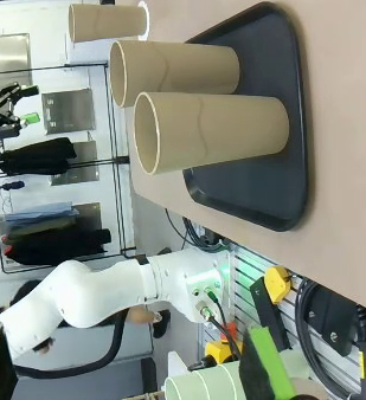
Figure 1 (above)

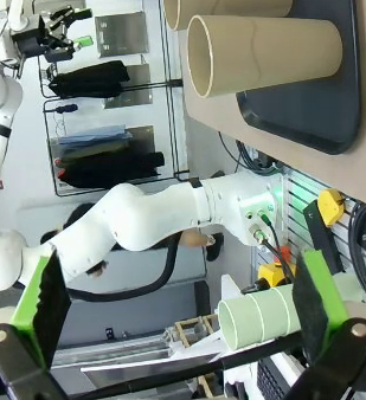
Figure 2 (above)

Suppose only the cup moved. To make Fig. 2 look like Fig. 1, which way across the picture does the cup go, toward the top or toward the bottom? toward the bottom
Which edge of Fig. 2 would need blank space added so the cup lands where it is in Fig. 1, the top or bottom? top
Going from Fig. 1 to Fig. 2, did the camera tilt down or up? down
